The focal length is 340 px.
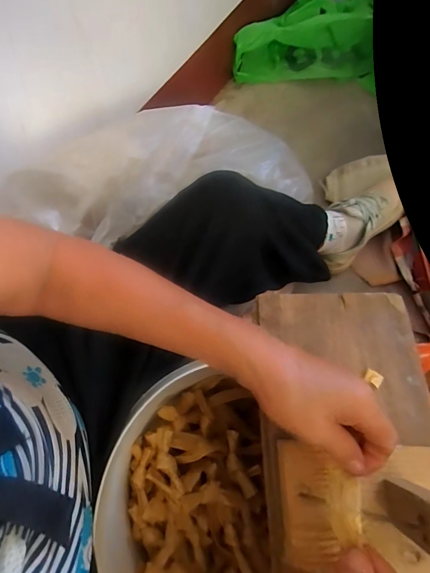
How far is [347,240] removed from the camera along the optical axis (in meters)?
0.655

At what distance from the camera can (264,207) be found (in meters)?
0.420

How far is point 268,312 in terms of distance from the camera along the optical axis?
37.2 centimetres

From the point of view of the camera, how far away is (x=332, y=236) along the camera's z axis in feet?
2.027

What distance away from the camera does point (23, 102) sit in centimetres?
52.3

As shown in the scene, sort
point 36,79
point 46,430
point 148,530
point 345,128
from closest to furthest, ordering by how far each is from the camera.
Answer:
point 46,430, point 148,530, point 36,79, point 345,128

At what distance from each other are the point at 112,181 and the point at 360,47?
91.3 centimetres

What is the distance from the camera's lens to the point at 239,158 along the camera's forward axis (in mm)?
514

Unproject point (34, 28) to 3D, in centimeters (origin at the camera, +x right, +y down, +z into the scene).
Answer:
(-25.6, -36.6, 41.3)

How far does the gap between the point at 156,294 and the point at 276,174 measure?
36.5 cm

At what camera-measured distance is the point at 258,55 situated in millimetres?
924

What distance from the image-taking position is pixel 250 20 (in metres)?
0.798

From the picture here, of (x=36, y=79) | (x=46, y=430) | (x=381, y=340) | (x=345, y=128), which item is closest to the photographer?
(x=46, y=430)

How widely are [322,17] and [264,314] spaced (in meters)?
0.883

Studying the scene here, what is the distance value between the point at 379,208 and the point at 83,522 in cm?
65.9

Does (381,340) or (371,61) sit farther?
(371,61)

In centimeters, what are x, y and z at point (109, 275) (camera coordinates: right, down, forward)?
(-8.7, -1.0, 26.8)

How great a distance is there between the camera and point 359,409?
25.8 cm

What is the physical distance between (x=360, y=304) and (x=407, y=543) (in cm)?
20.1

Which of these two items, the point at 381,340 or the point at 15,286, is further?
the point at 381,340

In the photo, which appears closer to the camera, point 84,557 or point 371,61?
point 84,557

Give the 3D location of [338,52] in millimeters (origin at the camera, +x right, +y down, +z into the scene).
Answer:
(337, -647, 899)

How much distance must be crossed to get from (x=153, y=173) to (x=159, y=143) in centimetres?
4.2
